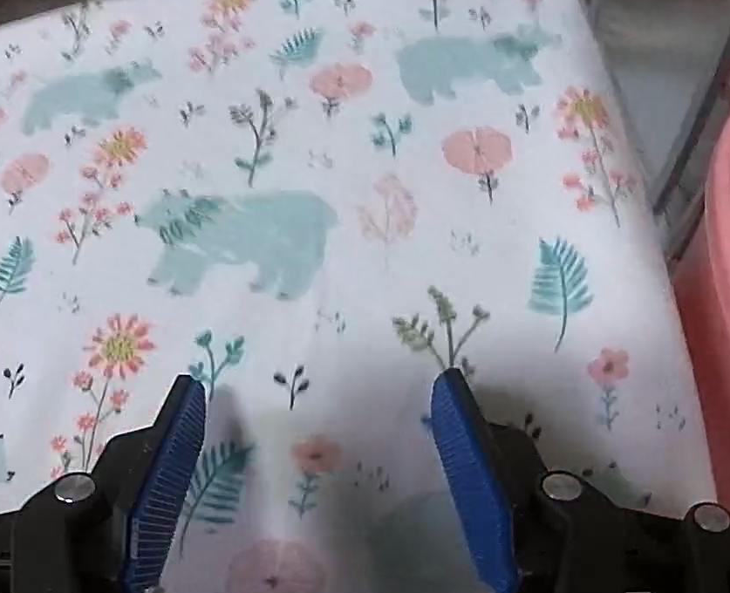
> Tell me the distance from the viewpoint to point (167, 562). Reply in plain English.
Somewhere near 0.115 meters.
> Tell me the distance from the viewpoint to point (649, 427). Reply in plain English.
Somewhere near 0.118 meters.
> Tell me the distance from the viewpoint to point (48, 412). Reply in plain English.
Somewhere near 0.135 meters.
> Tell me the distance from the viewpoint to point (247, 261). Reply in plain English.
Somewhere near 0.157 meters.
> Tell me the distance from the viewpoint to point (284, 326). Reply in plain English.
Somewhere near 0.146 meters.
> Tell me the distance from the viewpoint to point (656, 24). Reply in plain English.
Somewhere near 0.562 meters.
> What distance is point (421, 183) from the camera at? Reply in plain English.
Close to 0.166 meters.
